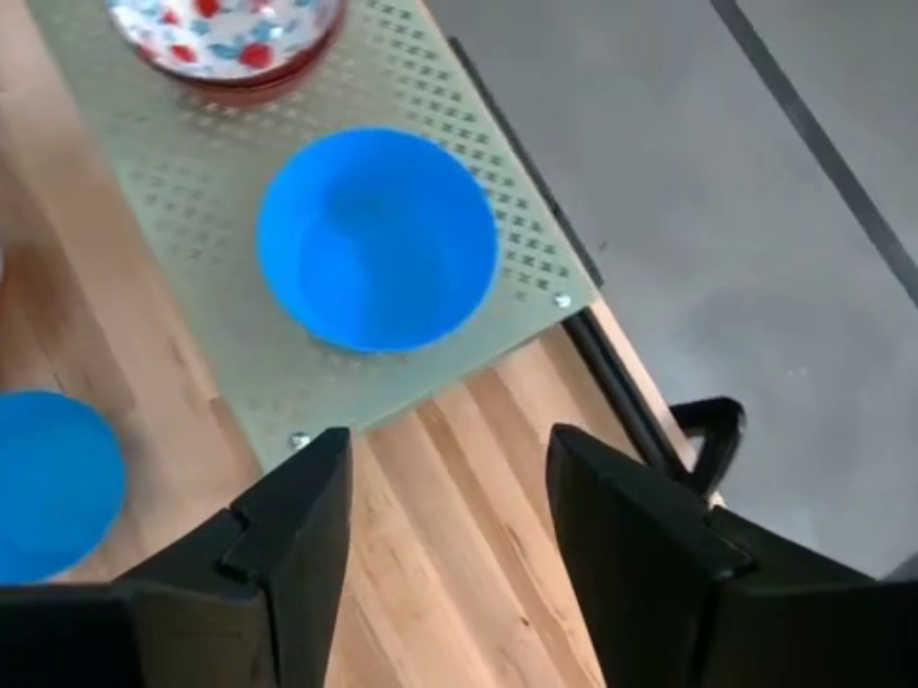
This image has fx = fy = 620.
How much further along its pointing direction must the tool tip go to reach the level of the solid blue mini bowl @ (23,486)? 0.263 m.
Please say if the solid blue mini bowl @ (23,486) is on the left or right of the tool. Left.
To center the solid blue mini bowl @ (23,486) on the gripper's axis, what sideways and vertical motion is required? 0.266 m left, 0.183 m down.
